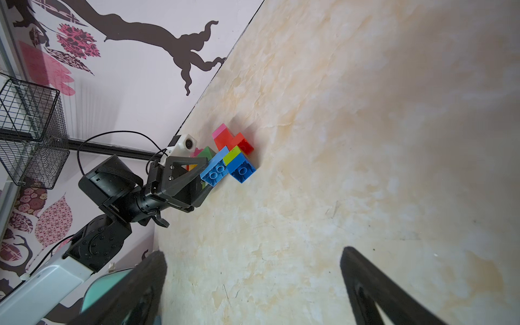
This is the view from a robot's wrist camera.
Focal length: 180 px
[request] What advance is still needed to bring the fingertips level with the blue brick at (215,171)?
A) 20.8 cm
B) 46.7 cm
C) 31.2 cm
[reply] A
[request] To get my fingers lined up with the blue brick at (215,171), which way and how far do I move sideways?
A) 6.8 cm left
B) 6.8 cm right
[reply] A
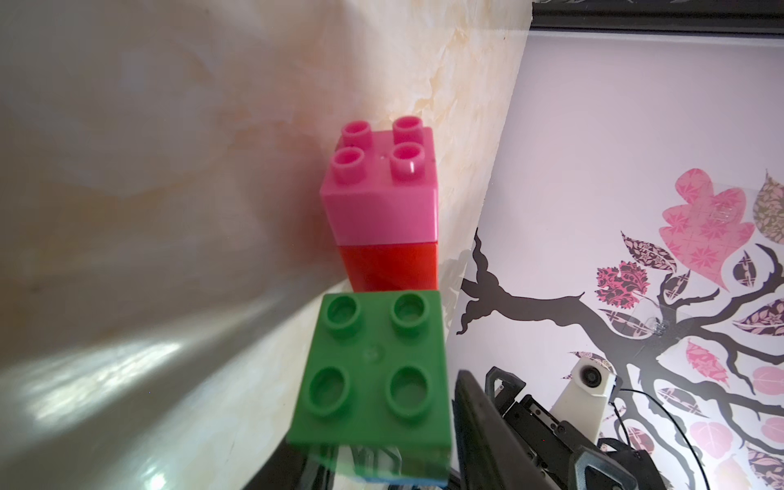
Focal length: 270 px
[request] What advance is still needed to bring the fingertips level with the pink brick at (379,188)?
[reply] 0.9 cm
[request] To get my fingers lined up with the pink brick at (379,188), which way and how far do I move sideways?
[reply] 0.4 cm left
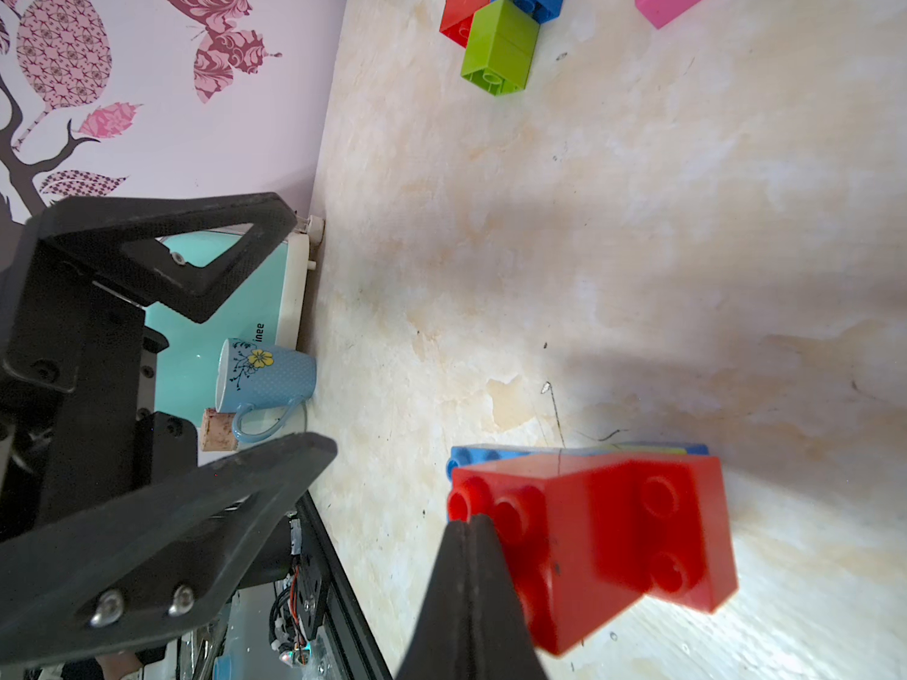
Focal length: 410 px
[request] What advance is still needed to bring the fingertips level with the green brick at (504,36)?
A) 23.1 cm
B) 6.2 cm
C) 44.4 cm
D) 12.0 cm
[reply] A
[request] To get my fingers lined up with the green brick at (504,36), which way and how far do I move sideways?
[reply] 1.8 cm right
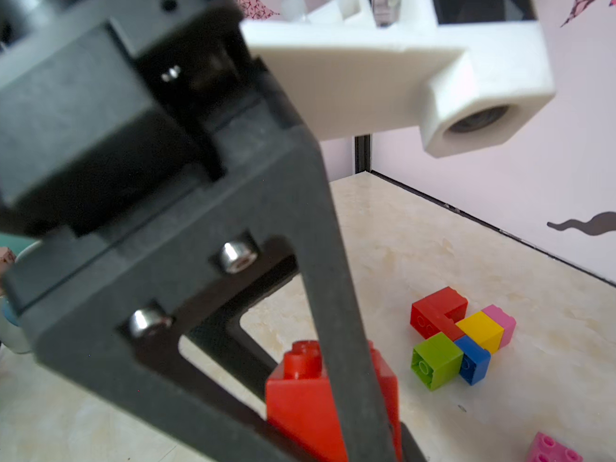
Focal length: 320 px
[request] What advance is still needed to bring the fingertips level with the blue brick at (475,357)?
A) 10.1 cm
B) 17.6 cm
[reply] B
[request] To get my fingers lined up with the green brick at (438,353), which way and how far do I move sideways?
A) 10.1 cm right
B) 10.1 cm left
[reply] A
